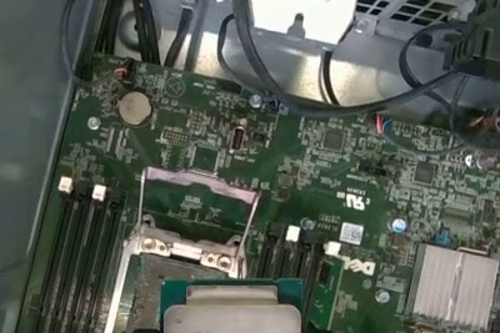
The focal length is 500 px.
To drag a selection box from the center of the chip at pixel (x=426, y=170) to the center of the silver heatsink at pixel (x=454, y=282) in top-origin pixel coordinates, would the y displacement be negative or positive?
positive
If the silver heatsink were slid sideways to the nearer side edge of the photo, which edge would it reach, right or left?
right
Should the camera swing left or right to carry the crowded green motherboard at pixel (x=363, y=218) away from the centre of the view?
left
